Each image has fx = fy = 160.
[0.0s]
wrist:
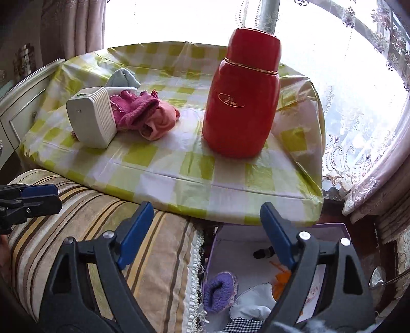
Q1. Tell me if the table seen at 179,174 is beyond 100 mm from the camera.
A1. yes

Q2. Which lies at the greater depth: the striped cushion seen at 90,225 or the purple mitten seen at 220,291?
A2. That would be the purple mitten.

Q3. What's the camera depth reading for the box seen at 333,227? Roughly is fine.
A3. That's 241 mm.

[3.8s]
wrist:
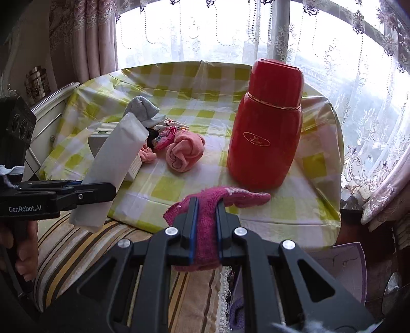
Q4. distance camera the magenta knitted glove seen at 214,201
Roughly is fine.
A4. About 113 mm from the camera.

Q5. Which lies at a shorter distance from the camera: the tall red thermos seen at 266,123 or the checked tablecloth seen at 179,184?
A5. Pretty sure it's the tall red thermos.

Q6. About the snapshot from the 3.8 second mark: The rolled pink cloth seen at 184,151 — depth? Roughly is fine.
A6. It's roughly 319 mm from the lens.

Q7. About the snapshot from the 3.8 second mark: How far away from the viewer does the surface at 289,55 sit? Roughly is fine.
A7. It's roughly 522 mm from the lens.

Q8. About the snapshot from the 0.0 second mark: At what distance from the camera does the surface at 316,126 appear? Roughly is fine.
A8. Roughly 283 mm from the viewpoint.

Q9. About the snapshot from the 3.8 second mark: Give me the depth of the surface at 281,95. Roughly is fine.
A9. Maybe 196 mm.

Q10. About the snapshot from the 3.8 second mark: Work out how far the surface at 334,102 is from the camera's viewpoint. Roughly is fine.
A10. 515 mm.

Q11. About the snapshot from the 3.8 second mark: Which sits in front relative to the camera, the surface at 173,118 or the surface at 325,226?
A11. The surface at 325,226 is nearer.

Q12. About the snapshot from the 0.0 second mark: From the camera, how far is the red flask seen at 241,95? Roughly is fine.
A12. Somewhere near 219 mm.

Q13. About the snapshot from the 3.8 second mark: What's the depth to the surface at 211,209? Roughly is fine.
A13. That's 109 mm.

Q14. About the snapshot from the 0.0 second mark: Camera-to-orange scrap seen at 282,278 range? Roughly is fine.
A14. Approximately 237 mm.

